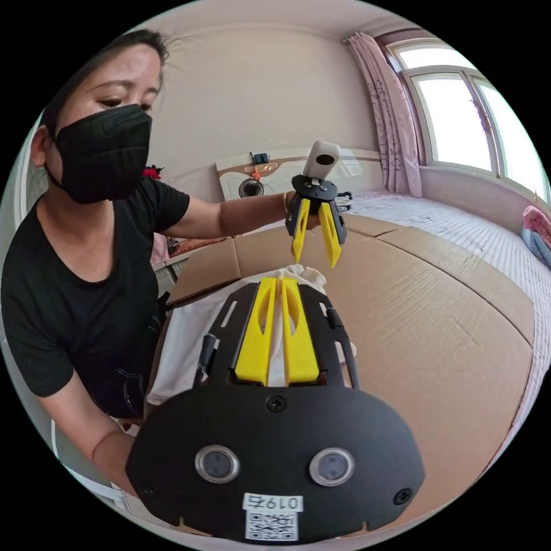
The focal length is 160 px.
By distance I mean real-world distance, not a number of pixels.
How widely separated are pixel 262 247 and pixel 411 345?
2.458 ft

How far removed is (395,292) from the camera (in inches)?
13.98

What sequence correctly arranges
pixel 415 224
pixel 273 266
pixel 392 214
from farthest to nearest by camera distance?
pixel 392 214, pixel 415 224, pixel 273 266

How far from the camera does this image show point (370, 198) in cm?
162.0

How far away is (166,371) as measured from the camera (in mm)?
268

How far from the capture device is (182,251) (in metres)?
1.349

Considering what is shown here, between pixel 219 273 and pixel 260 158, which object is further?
pixel 260 158

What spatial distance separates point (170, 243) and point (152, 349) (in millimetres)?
1609

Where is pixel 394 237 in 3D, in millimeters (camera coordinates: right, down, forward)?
(544, -207, 627)

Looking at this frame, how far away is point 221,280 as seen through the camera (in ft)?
1.957

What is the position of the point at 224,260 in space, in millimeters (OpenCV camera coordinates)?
(-267, -108, 777)

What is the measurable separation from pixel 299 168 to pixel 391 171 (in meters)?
1.523

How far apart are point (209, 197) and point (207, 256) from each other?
4.033ft

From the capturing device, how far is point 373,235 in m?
0.683

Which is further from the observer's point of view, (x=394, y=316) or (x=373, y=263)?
(x=373, y=263)

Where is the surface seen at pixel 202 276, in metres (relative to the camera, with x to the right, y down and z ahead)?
(-0.332, -0.025, 0.669)

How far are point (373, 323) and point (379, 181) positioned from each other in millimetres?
2755

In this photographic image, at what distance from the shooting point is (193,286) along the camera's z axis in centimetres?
60.2

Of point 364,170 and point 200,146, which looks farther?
point 364,170

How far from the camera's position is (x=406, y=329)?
0.857ft

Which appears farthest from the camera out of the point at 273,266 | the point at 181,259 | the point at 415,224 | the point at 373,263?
the point at 181,259

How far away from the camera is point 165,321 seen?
454 millimetres

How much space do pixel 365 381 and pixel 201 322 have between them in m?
0.392
